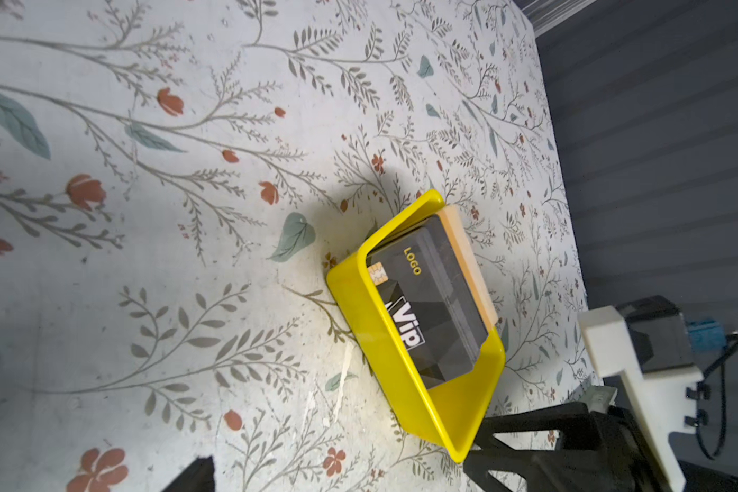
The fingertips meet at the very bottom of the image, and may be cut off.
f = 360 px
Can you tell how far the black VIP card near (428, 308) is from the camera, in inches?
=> Approximately 8.1 inches
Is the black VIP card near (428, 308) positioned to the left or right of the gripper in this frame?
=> Right
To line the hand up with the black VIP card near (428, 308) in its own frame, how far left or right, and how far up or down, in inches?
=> Right by 1.4 inches, down by 0.8 inches
